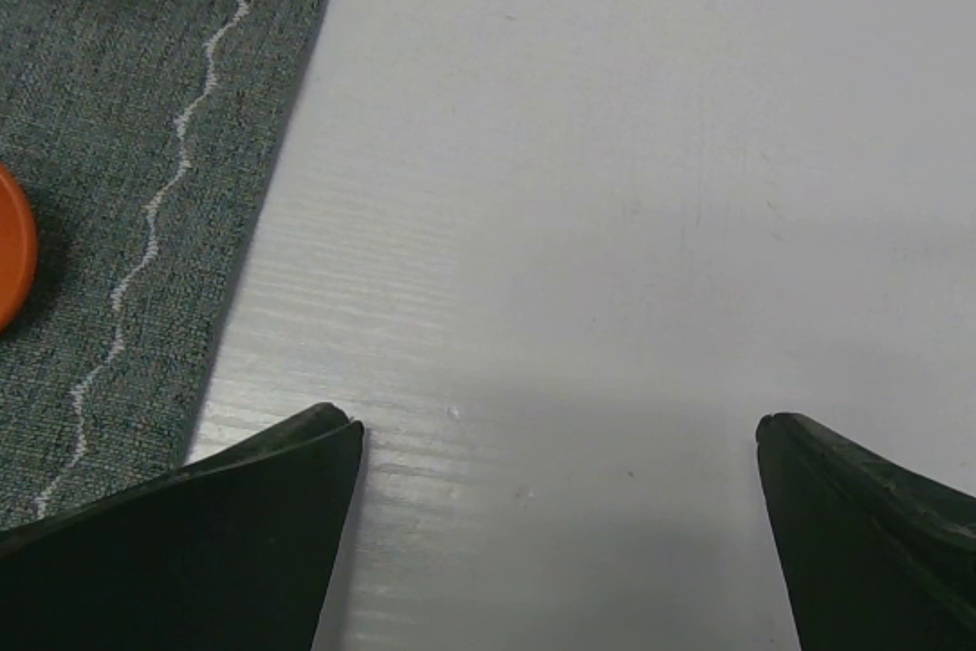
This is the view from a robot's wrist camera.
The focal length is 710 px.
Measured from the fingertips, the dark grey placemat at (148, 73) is thirteen centimetres away.
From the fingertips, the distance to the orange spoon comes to eleven centimetres.
